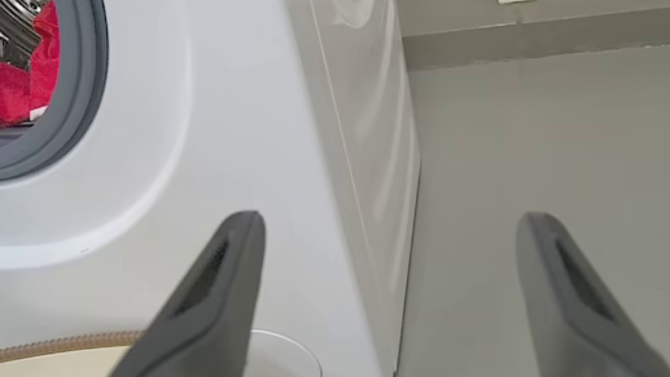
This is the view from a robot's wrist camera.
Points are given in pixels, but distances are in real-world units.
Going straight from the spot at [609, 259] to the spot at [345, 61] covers 15.3 inches.
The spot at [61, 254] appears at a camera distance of 21.5 inches.
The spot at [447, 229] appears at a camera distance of 31.1 inches.
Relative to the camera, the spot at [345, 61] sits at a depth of 19.9 inches.
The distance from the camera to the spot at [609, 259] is 27.2 inches.
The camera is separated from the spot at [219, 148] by 17.6 inches.
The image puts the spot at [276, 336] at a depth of 21.7 inches.
